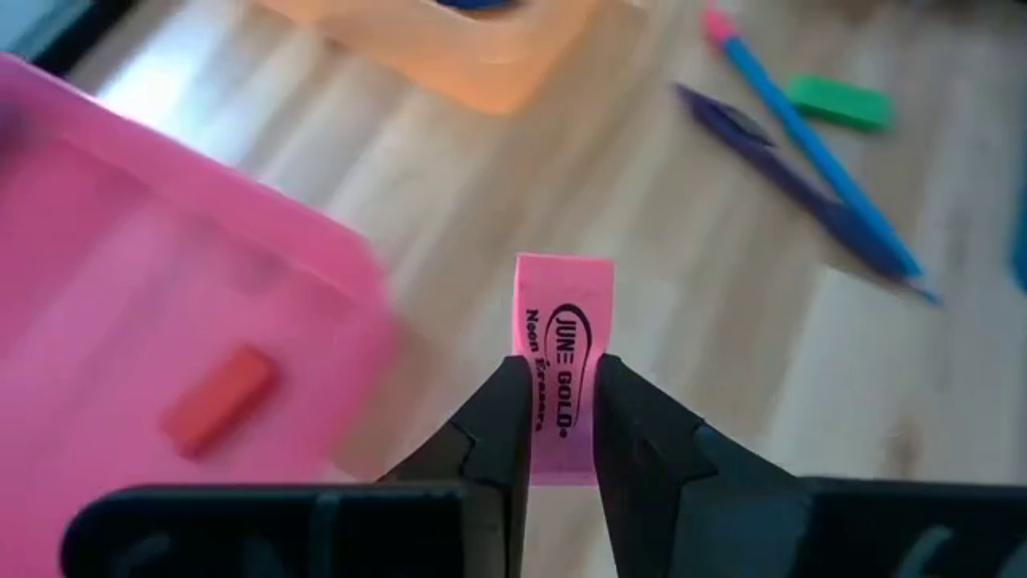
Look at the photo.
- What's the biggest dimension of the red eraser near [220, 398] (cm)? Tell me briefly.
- Best guess, 4.9 centimeters.
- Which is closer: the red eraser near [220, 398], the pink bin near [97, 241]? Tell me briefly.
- The red eraser is in front.
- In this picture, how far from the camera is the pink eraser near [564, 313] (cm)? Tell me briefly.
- The depth is 10.2 centimeters.
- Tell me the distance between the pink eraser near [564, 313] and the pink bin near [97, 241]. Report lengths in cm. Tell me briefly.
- My estimate is 26.4 centimeters.
